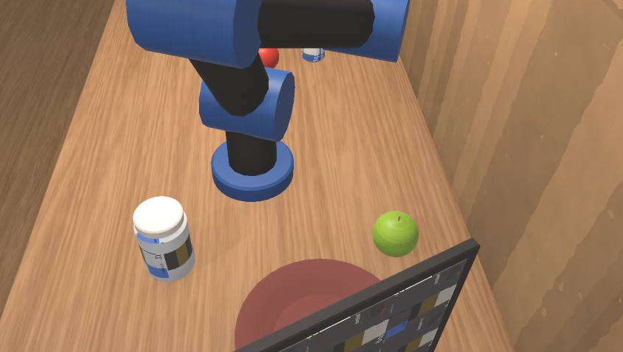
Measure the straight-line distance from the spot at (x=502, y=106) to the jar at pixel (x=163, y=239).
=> Around 19.1 inches
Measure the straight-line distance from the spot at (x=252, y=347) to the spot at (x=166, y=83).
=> Around 35.4 inches
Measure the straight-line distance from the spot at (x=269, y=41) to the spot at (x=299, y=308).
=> Around 14.3 inches
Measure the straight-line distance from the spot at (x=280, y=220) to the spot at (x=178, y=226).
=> Around 7.8 inches
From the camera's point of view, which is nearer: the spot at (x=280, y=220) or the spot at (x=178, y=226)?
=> The spot at (x=178, y=226)
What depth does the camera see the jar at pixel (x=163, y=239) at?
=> Around 26.7 inches
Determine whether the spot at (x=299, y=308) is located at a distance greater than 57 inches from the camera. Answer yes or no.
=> No
